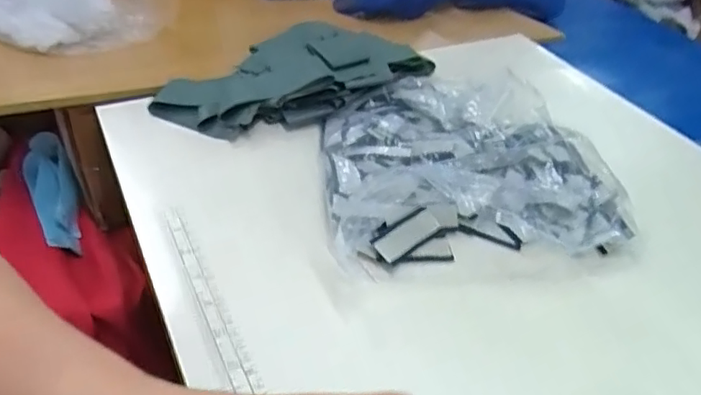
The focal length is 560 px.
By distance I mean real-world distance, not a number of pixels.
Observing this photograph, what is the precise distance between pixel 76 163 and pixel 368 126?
319mm

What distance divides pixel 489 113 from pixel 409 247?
0.161 meters

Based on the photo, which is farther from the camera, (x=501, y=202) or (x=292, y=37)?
(x=292, y=37)

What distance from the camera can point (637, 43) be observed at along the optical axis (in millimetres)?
938

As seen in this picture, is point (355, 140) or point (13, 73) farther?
point (13, 73)

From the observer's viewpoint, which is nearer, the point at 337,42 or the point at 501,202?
the point at 501,202

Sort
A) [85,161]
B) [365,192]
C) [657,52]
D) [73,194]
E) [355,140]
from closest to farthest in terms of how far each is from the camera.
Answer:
1. [365,192]
2. [355,140]
3. [85,161]
4. [73,194]
5. [657,52]

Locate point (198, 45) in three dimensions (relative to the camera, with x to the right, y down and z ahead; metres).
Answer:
(-0.187, -0.187, 0.691)

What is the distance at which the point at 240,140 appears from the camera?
0.516 meters

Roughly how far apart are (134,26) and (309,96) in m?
0.250

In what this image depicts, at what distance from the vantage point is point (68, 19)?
0.639 metres

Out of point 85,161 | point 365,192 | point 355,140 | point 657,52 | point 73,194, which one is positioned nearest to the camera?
point 365,192

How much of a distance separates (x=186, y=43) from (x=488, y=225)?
17.42 inches

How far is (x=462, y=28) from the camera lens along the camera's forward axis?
2.810 ft

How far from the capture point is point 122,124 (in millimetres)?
529

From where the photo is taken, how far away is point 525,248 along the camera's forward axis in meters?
0.435

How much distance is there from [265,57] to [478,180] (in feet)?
0.923

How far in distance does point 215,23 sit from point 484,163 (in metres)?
0.413

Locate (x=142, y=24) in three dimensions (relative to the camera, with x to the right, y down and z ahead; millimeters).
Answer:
(-242, -200, 654)

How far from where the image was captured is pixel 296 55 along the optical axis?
1.941 ft

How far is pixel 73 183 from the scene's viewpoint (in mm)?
647

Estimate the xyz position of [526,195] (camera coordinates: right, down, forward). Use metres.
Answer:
(0.140, -0.001, 0.448)

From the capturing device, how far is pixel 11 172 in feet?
2.151
